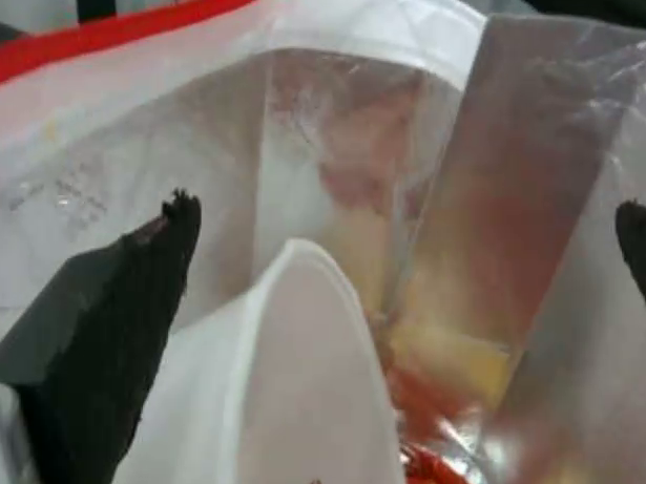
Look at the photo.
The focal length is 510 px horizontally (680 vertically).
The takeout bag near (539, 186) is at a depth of 0.27 metres.
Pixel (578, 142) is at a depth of 0.26 metres.
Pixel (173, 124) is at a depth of 0.21 metres.
